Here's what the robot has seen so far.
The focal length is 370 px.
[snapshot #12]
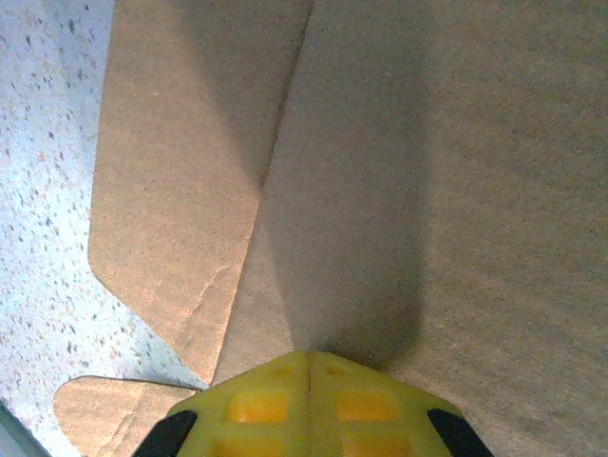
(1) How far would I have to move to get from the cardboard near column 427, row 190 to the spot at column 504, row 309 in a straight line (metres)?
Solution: 0.028 meters.
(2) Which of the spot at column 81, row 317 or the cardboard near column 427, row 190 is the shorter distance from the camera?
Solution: The cardboard near column 427, row 190.
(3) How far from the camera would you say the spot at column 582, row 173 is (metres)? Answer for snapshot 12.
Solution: 0.064 meters.
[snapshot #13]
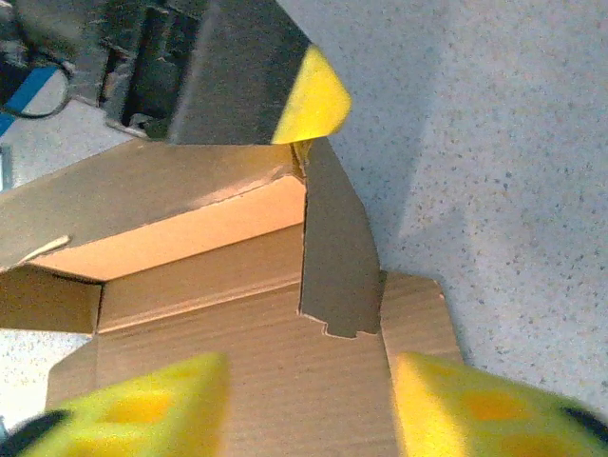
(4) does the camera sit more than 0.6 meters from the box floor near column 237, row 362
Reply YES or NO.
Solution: NO.
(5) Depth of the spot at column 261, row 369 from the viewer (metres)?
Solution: 0.287 meters.
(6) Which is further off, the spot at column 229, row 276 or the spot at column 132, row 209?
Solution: The spot at column 229, row 276.
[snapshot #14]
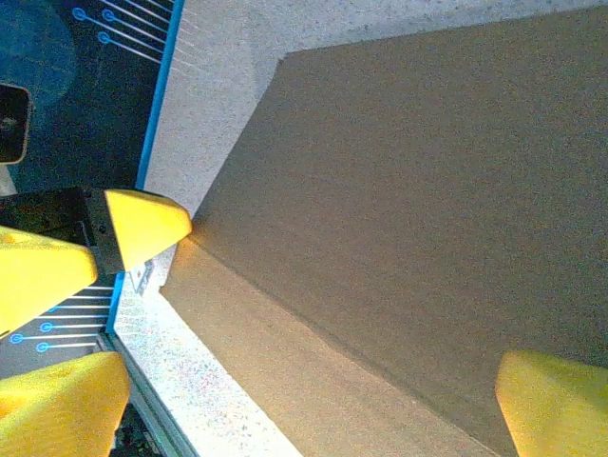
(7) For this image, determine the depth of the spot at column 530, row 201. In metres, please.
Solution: 0.125 meters.
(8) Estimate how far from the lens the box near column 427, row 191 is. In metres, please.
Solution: 0.151 meters.
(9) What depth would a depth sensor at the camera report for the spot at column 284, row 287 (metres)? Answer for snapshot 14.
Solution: 0.177 meters.
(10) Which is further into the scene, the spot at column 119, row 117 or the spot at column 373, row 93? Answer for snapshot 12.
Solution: The spot at column 119, row 117.
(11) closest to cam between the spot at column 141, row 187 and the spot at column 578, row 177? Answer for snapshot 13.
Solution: The spot at column 141, row 187.
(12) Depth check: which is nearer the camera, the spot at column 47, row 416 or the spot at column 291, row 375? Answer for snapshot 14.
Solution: The spot at column 47, row 416.
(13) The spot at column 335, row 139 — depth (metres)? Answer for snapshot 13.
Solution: 0.332 meters.
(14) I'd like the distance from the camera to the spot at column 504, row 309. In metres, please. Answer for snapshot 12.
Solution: 0.073 meters.
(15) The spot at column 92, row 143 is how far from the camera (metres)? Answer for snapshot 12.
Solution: 0.129 meters.
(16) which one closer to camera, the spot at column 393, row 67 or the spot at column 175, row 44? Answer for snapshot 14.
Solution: The spot at column 393, row 67.
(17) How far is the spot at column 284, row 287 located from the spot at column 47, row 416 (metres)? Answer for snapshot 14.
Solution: 0.117 meters.
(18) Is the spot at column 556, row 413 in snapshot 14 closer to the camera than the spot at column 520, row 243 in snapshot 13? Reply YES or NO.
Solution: YES.
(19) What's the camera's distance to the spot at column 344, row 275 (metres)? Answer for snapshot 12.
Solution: 0.089 meters.
